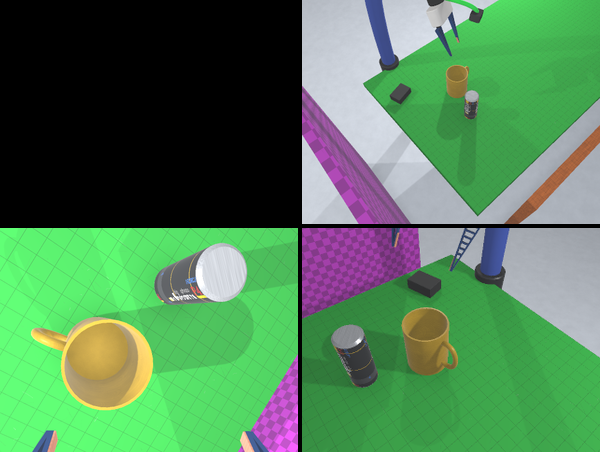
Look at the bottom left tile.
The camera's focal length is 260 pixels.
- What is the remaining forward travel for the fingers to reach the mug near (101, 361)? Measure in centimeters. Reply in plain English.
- Moving straight along its axis, the tool tip reaches the level of the mug near (101, 361) after 21.2cm.
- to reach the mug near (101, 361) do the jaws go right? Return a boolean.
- false
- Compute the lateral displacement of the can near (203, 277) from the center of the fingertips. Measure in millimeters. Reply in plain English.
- The left-right offset of the can near (203, 277) with respect to the end effector is 56mm right.
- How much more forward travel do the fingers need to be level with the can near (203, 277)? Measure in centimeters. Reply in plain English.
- Along the tool axis, the can near (203, 277) sits beyond the tool tip by 15.1cm.
